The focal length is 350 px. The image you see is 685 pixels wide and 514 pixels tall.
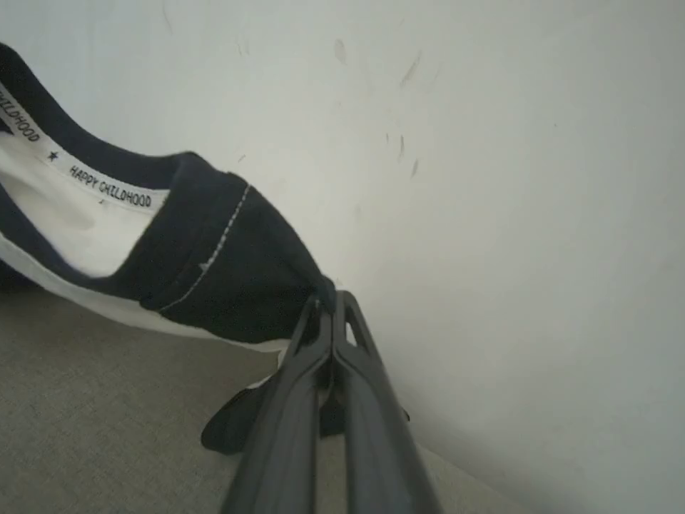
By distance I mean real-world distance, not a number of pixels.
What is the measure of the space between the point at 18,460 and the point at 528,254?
0.382 metres

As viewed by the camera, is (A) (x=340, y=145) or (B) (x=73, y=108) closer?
(A) (x=340, y=145)

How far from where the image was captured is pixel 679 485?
321 mm

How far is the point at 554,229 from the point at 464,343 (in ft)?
0.456

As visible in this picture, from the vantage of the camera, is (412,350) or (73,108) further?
(73,108)

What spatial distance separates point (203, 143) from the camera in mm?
375

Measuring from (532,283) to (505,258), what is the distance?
3.1cm

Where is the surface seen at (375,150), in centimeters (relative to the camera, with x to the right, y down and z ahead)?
(2.8, -9.2, 30.2)

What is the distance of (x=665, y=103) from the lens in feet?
0.702

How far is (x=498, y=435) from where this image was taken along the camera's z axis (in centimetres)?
38.4

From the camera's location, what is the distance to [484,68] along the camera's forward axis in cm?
24.5

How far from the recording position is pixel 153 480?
221 millimetres

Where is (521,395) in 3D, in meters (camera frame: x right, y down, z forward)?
(0.177, 0.138, 0.350)

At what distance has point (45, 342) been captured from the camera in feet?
0.885

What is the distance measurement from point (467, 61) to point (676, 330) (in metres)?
0.259

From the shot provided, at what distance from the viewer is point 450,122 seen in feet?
0.884

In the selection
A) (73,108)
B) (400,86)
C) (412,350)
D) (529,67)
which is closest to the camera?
(529,67)
